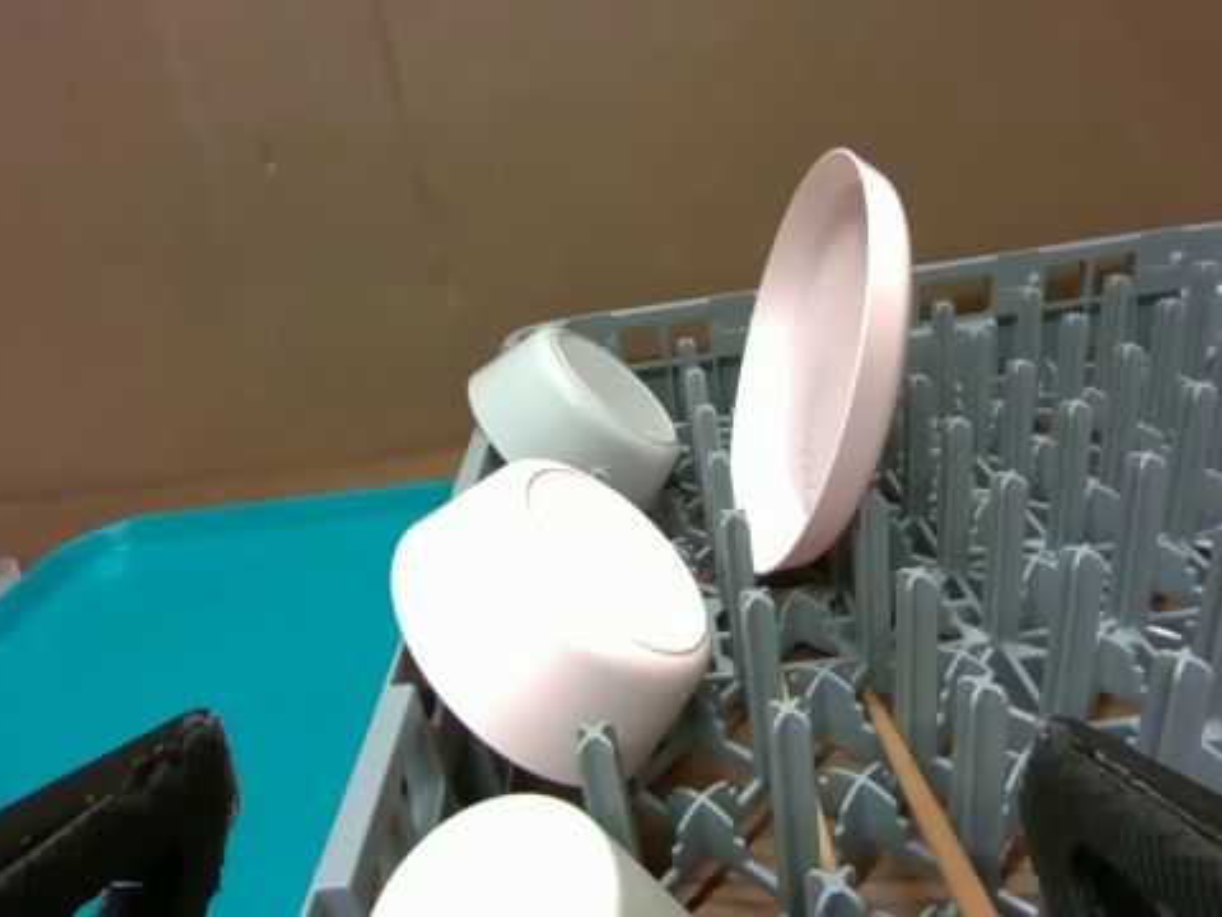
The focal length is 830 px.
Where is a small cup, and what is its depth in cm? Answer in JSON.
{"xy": [566, 408], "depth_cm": 37.6}
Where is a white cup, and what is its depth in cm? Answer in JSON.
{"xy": [520, 857], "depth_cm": 16.4}
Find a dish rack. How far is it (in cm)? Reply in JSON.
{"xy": [1144, 533], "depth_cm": 32.1}
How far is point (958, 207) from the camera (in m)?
0.555
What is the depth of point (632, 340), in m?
0.549
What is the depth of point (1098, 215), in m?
0.552
